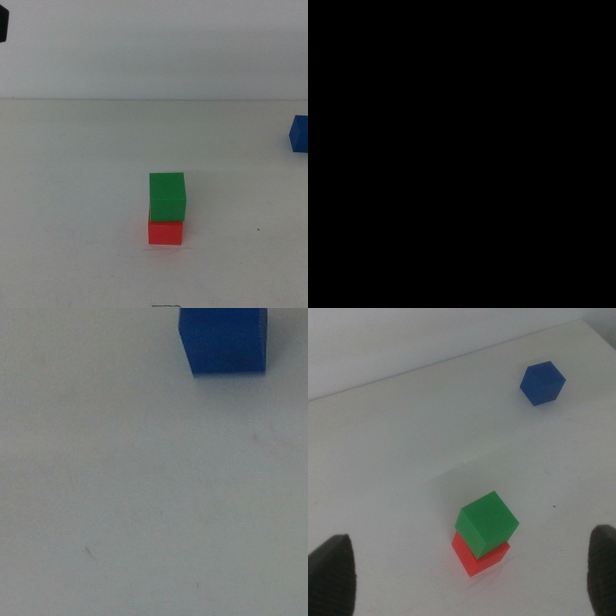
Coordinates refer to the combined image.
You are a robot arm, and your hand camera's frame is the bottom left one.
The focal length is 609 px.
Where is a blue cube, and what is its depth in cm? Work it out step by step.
Position in the image: (225, 337)
Opposite edges: (181, 340), (266, 340)
Span in pixels = 266 − 181 = 85 px
Physical span ≈ 5.3 cm
Depth = focal length × physical span ÷ span in pixels = 609 × 5.3 ÷ 85 = 38.0 cm
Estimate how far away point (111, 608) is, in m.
0.372
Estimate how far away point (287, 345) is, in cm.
42.5
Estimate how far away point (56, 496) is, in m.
0.406
